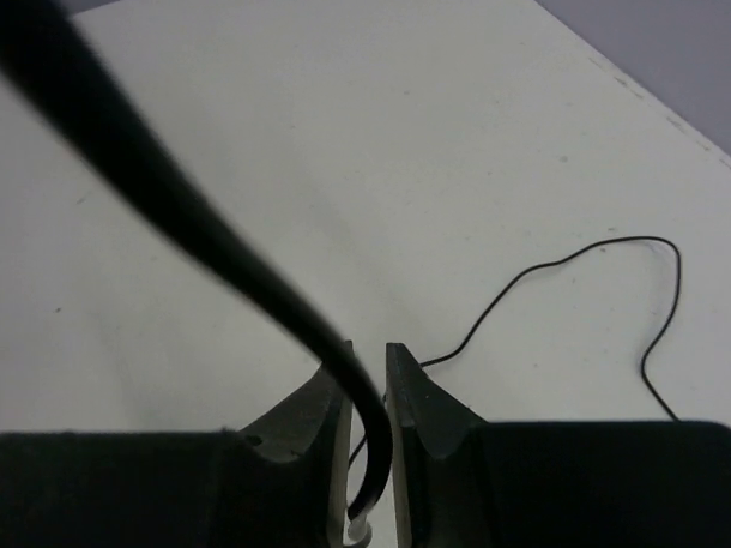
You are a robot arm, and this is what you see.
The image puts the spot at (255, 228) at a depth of 42.2 centimeters.
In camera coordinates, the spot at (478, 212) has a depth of 44.1 centimeters.
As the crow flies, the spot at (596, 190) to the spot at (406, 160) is 19.0 centimeters.
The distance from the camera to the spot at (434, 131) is 48.6 centimeters.
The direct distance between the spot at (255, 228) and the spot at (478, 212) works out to 20.5 centimeters.
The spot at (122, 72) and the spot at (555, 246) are 47.8 centimeters apart.
